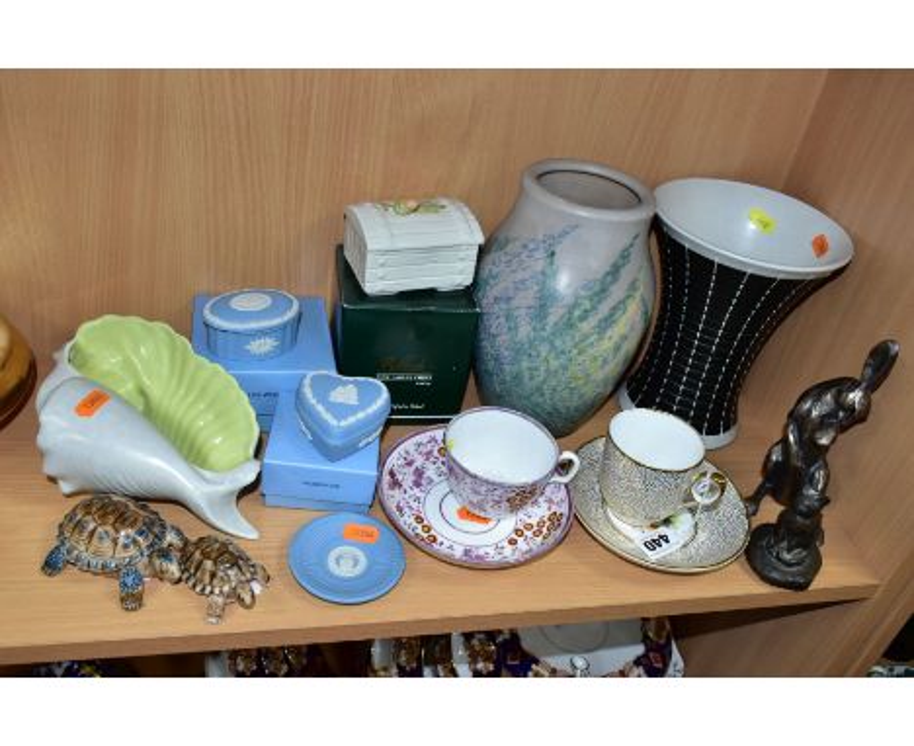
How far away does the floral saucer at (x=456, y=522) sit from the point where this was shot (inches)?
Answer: The depth is 39.2 inches.
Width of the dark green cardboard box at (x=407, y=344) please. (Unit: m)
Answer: Best guess: 0.123 metres.
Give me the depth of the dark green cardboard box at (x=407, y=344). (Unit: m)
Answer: Somewhere near 1.016 metres.
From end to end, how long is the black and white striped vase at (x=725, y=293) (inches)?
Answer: About 7.4 inches, I think.
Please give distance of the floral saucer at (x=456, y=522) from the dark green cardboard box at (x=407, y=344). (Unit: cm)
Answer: Just about 13.5 centimetres.
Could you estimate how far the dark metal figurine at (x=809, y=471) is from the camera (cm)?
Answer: Depth: 98.1 centimetres.
